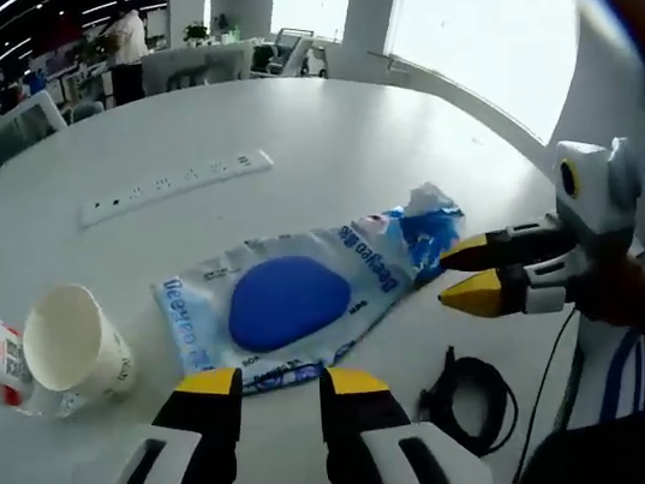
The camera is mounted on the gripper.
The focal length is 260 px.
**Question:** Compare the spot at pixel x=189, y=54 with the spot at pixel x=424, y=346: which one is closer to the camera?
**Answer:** The spot at pixel x=424, y=346 is nearer the lens.

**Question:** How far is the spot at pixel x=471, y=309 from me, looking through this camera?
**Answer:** Depth: 156 millimeters.

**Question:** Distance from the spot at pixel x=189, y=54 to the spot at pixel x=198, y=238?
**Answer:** Around 906 millimeters.

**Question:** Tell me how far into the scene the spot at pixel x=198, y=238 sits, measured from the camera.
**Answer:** 257 millimeters from the camera.

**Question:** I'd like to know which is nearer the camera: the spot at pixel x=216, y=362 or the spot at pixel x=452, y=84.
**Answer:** The spot at pixel x=216, y=362, I think.

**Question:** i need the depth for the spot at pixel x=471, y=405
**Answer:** Roughly 178 millimeters from the viewpoint.

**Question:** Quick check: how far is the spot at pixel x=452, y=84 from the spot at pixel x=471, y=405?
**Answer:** Approximately 2412 millimeters.

